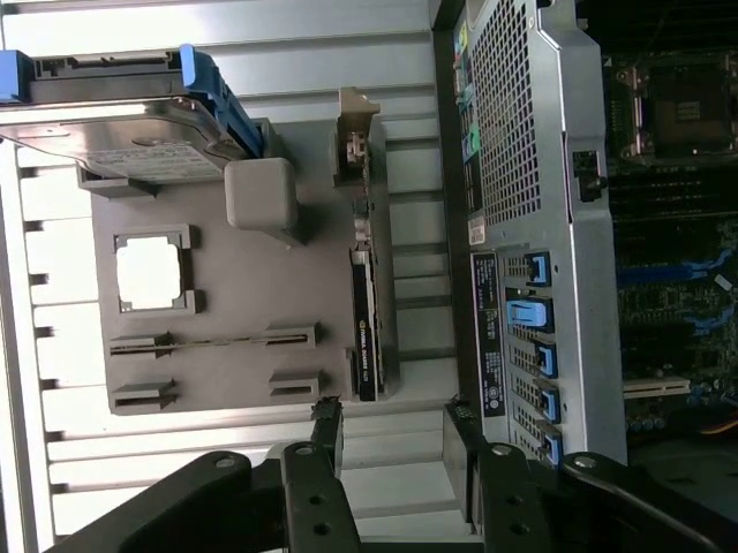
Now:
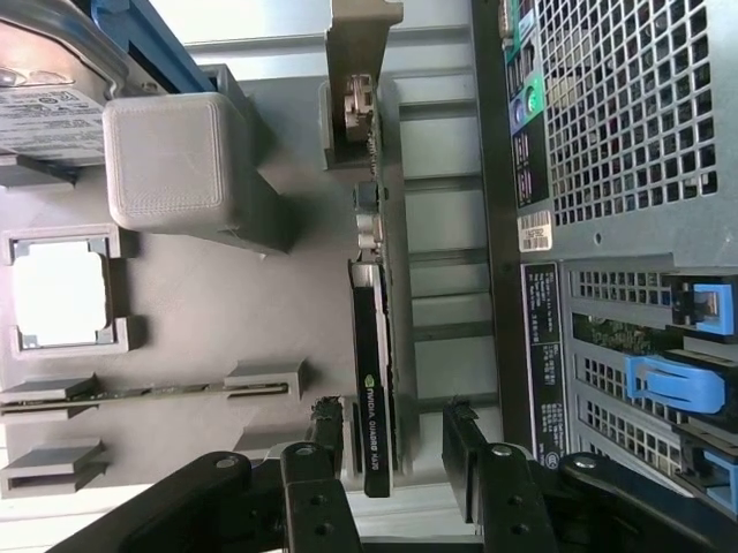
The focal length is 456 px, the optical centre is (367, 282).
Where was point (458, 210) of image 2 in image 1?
[428, 215]
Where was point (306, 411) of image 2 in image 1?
[318, 358]
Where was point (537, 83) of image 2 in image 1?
[475, 131]
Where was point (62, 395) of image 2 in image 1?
[152, 342]
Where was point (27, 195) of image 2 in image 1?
[122, 204]
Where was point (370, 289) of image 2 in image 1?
[363, 266]
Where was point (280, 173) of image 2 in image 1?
[301, 188]
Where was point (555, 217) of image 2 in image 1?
[485, 220]
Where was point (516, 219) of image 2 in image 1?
[467, 222]
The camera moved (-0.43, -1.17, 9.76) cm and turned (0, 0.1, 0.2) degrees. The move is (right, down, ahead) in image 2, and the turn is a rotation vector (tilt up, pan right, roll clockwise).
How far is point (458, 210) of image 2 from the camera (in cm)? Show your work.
Match in image 1: (428, 215)
Lens distortion: small
With the camera's turn undone = (428, 215) rotated by (0, -0.1, -0.2) degrees = (427, 215)
Shift in x = 427 - 458 = -31 px
Pixels from centre = 427 - 367 = 60 px
Depth = (focal length × move right - pixels from centre × move ahead) / shift = (456 × (-0.43) - 60 × 9.76) / (-31) = (-196.08 - 585.6) / (-31) = -781.68 / (-31) = 25.2 cm
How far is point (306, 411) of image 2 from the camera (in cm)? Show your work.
Match in image 1: (318, 358)
Lens distortion: small
With the camera's turn undone = (318, 358) rotated by (0, -0.1, -0.2) degrees = (317, 358)
Shift in y = 358 - 411 = -53 px
Pixels from centre = 358 - 282 = 76 px
Depth = (focal length × move down - pixels from centre × move ahead) / shift = (456 × (-1.17) - 76 × 9.76) / (-53) = (-533.52 - 741.76) / (-53) = -1275.28 / (-53) = 24.1 cm
